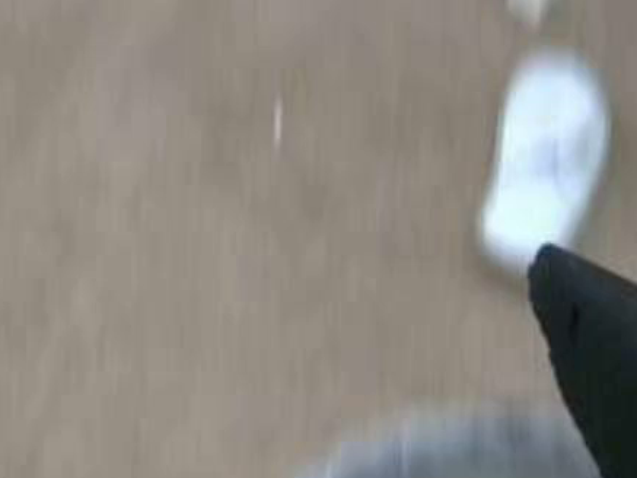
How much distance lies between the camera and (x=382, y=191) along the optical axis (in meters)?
0.719

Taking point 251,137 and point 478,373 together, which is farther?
point 251,137

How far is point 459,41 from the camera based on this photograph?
86.9cm

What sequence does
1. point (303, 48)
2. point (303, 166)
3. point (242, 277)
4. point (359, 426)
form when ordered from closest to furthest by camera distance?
1. point (359, 426)
2. point (242, 277)
3. point (303, 166)
4. point (303, 48)

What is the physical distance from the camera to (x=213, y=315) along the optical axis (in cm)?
61.7

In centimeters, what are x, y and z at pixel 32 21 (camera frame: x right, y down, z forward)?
(-34.7, -20.1, 83.6)

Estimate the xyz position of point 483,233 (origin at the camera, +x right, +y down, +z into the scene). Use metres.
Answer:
(0.147, -0.003, 0.685)

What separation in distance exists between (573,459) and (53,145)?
59.2 centimetres

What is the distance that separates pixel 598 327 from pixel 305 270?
0.542 metres

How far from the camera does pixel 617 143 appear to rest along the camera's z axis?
0.787 m

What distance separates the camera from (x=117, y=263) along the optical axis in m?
0.638

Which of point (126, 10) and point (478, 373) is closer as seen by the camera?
point (478, 373)

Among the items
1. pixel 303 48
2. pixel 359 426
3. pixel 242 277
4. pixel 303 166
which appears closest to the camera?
pixel 359 426

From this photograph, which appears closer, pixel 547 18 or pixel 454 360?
pixel 454 360

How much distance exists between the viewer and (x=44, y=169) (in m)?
0.697

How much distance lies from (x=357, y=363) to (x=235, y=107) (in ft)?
0.910

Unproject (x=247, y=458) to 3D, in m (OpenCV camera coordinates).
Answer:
(-0.055, 0.127, 0.547)

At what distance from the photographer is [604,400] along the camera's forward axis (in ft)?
0.383

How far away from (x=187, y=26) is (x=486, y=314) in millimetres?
434

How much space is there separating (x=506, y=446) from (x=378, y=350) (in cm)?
34.2

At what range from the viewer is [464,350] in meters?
0.624

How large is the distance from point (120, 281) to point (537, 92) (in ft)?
1.472

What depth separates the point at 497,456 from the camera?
0.906 ft
